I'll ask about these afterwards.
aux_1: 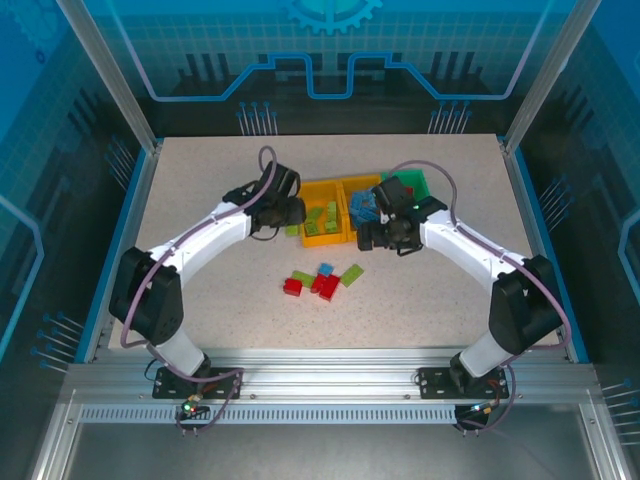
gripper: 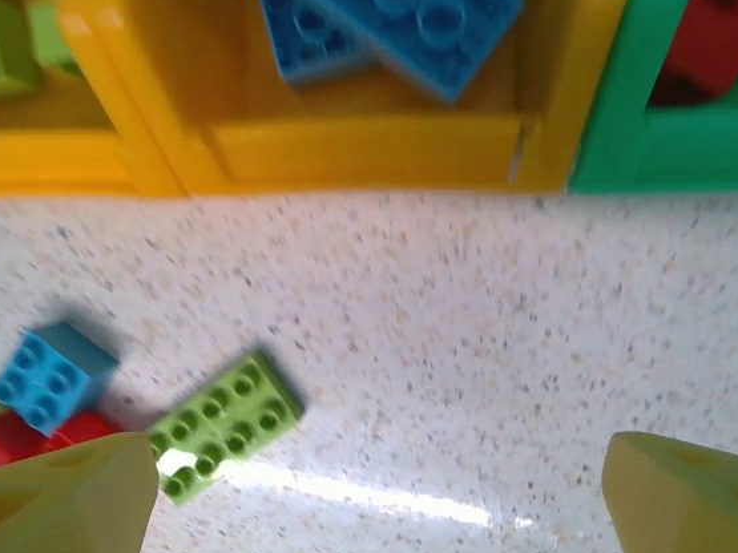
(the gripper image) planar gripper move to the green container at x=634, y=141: right by 3 inches, up by 2 inches
